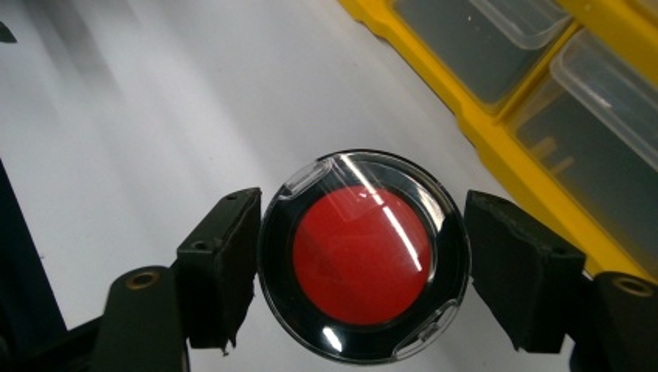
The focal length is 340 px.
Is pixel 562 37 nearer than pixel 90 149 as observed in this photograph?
Yes

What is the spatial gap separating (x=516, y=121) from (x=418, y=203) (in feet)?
0.460

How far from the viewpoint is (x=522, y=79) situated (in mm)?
165

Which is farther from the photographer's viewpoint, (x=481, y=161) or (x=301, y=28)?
(x=301, y=28)

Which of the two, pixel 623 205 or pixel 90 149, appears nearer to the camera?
pixel 623 205

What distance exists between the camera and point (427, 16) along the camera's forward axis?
20.3 centimetres

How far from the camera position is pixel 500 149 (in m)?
0.198

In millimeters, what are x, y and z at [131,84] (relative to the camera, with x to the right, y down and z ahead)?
(-153, -80, 261)

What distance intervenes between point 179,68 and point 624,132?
0.902 ft

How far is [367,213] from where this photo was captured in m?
0.083

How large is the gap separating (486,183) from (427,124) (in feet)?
0.179

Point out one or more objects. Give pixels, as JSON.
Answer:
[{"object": "clear lid", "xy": [360, 256]}]

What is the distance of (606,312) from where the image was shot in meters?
0.055

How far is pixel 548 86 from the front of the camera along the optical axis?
155 mm

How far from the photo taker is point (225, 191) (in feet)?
0.749

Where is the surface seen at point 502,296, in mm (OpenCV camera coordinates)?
(40, 25, 77)

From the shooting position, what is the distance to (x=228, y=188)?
9.00 inches

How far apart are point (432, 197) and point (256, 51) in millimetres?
221
